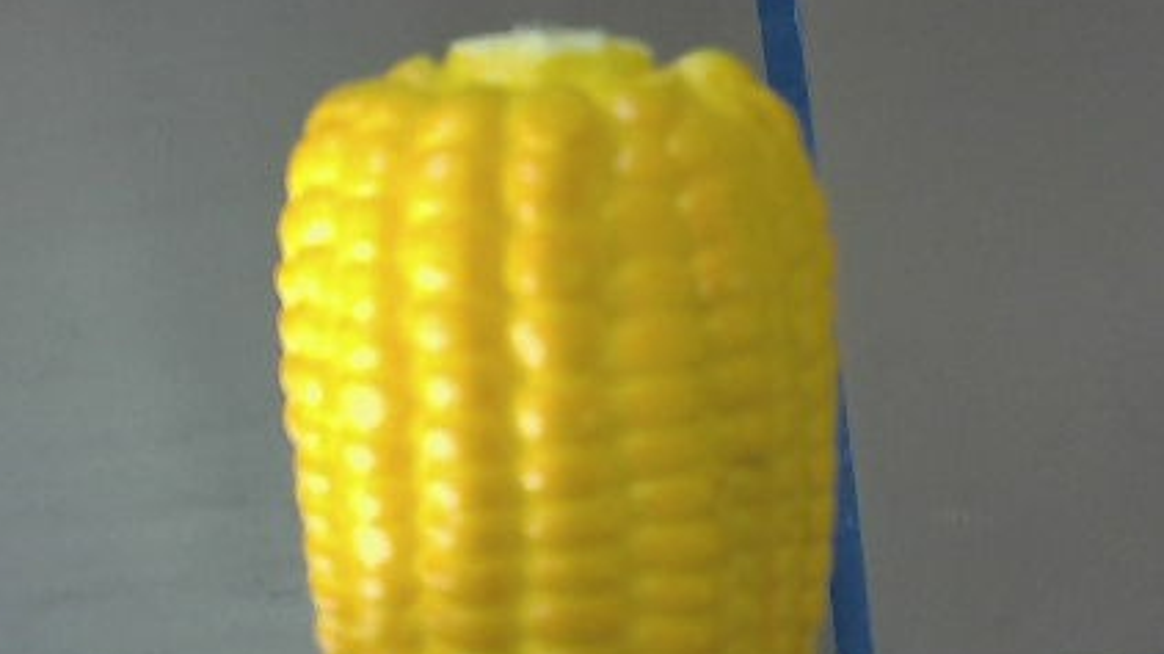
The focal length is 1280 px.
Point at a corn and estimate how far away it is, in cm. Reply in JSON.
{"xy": [555, 277], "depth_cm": 9.9}
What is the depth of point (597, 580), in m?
0.102
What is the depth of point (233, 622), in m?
0.341
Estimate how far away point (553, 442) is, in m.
0.100
